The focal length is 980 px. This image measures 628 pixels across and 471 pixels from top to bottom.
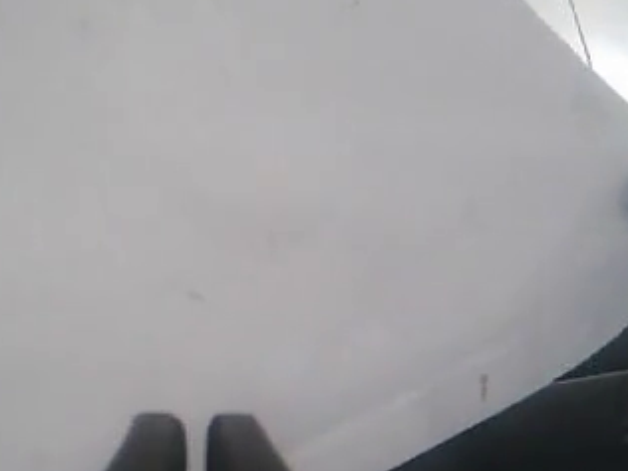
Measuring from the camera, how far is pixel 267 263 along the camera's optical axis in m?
0.505

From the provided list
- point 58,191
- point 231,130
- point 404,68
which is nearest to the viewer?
point 58,191

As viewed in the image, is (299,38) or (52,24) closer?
(52,24)

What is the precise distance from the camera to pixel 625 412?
19.77 inches

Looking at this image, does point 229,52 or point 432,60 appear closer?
point 229,52

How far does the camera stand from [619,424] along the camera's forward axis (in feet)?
1.652

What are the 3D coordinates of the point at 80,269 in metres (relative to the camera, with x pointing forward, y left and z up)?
(0.418, 0.102, -0.015)

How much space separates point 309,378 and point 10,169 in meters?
0.188

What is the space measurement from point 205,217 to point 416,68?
0.784ft

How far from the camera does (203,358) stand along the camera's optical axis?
45.5 centimetres

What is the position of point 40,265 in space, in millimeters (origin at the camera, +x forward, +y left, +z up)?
(403, 115, -12)

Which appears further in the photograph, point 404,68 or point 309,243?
point 404,68

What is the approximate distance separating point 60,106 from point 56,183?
0.126ft

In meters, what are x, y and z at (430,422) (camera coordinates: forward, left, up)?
(0.561, -0.065, -0.106)

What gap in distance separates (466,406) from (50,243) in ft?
0.931

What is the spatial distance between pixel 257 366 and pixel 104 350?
3.57 inches

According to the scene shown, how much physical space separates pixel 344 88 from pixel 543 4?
1.027ft

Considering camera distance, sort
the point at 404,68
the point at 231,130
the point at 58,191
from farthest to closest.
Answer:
the point at 404,68 → the point at 231,130 → the point at 58,191

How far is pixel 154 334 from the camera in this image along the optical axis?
437 mm

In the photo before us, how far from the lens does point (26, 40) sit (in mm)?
432

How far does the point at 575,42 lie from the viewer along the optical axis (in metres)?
0.868

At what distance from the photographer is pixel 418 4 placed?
27.10 inches

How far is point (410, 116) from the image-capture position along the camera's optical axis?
0.643 metres
